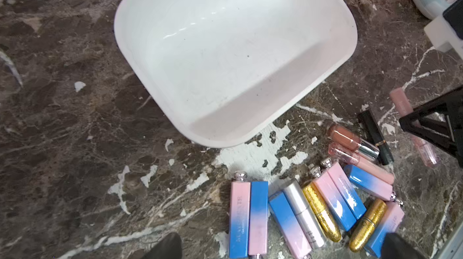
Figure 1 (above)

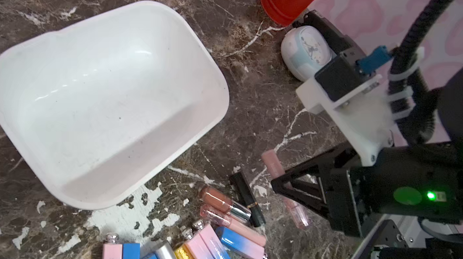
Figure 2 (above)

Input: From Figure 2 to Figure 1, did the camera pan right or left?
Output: left
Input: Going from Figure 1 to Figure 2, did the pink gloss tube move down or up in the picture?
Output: down
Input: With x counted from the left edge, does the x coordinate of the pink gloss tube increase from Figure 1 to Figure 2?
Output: no
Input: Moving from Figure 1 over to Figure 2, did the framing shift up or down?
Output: up
